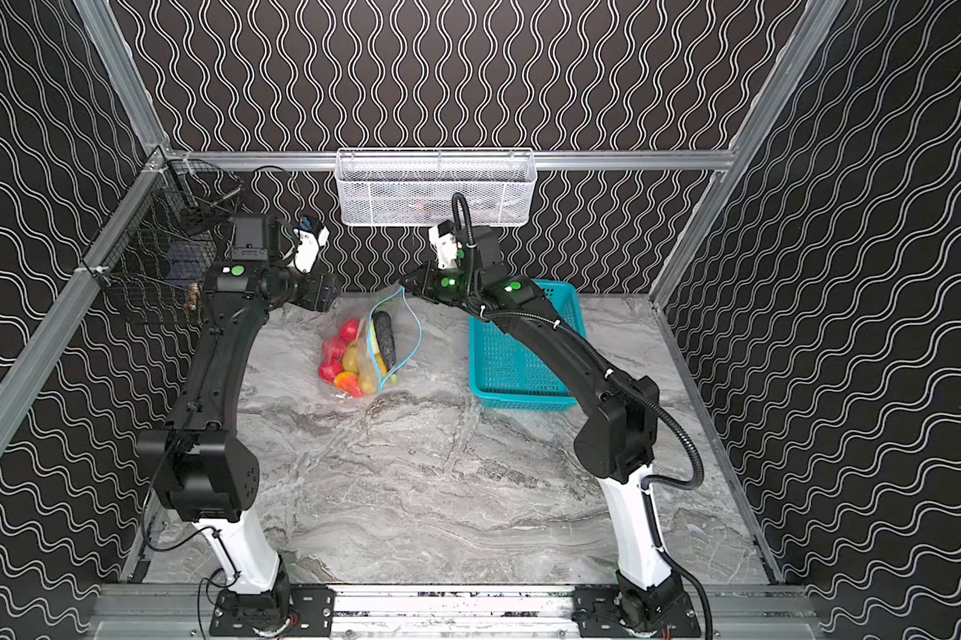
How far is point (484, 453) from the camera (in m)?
0.947
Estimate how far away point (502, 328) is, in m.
0.671
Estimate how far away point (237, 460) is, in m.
0.488
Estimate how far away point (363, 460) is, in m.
0.937
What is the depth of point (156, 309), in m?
0.947
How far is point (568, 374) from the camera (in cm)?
60.0
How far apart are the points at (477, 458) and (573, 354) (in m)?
0.416
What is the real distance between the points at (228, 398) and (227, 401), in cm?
0.5
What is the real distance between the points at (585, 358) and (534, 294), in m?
0.131
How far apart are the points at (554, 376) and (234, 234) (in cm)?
48.7
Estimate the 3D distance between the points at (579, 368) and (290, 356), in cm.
73.9
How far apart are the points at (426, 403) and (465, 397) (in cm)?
9.1
